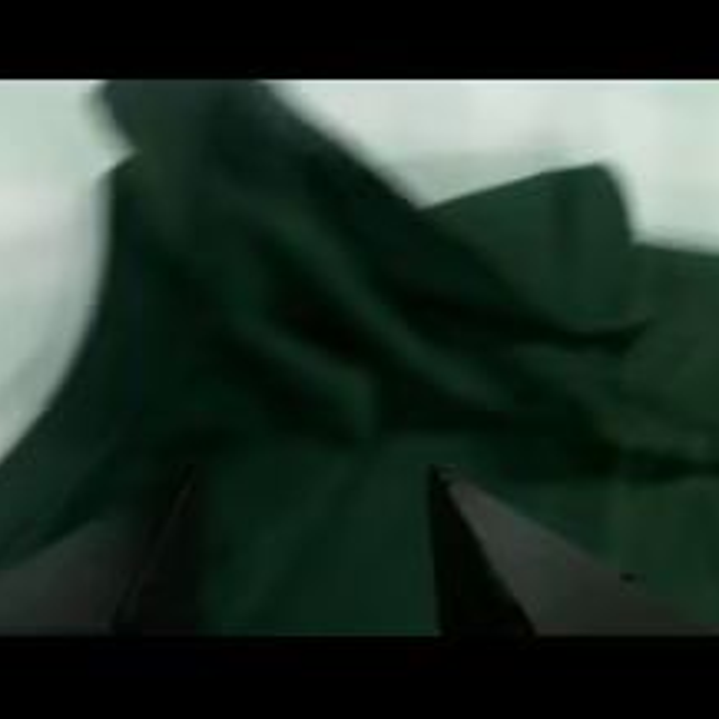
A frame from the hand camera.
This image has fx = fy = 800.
Question: Let me know the depth of the surface at (124, 190). Answer in mm. Leave out the unit.
Answer: 257

Question: What's the range from the camera to the surface at (31, 154)? Answer in mm. Leave out the unit.
Answer: 250

Question: How far into the scene is the surface at (455, 137), counting from the camera? Answer in mm. Leave out the unit.
Answer: 330

Question: What's the distance to the surface at (458, 101) from the camera position? Answer in mm. Leave out the unit.
Answer: 330

Question: Would you say the surface at (634, 200) sits under 800 millimetres away from the camera?
Answer: yes

Question: For this image, determine the depth of the surface at (309, 127). Answer in mm. Leave out the unit.
Answer: 293

Question: What depth would a depth sensor at the camera report for the surface at (124, 270)? Answer in mm. Leave out the unit.
Answer: 258

Question: The surface at (455, 137) and the surface at (31, 154): distance? Answer in mm. Leave out the unit.
Answer: 167

